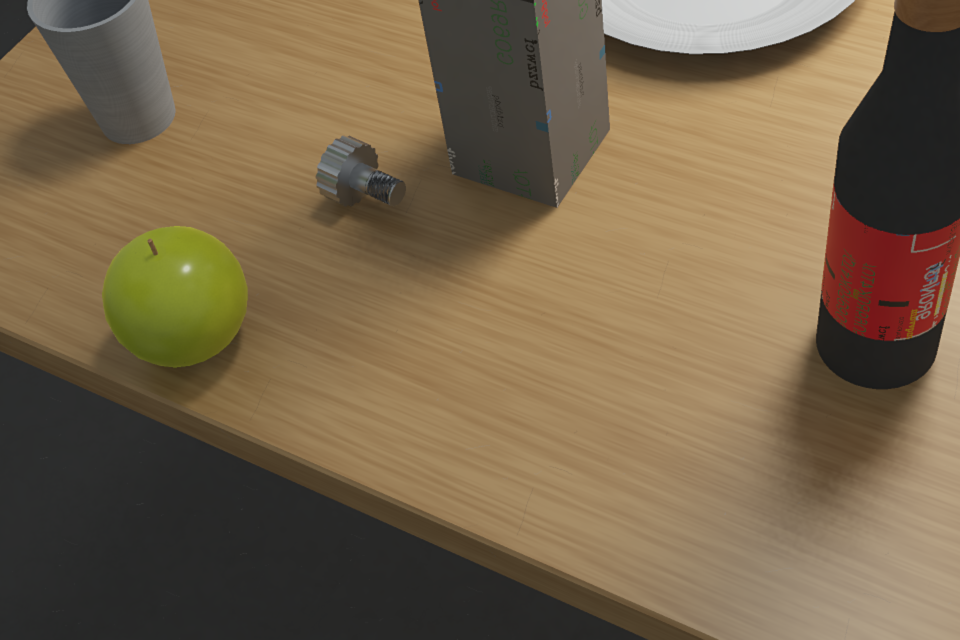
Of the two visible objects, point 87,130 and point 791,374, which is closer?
point 791,374

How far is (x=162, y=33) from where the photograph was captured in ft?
3.028

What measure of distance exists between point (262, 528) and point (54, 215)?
98.6cm

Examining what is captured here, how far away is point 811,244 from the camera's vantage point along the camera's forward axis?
0.741 metres

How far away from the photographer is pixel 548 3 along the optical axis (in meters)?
0.680

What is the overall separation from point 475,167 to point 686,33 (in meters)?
0.166

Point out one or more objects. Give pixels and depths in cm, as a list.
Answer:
- bolt (355,174): 78.0 cm

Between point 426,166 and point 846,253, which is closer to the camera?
point 846,253

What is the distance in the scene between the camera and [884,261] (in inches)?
23.82

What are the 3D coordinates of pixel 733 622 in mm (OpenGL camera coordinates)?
(113, -135, -611)

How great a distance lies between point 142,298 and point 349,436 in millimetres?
126

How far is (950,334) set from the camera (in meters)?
0.693

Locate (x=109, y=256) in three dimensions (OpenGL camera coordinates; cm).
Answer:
(-21.6, 3.7, -79.9)

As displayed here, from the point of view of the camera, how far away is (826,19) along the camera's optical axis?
0.822 meters

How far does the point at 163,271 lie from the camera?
0.693 meters

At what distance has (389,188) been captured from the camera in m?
0.771

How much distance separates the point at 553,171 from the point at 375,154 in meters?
0.109

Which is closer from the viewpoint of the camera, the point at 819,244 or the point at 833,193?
the point at 833,193
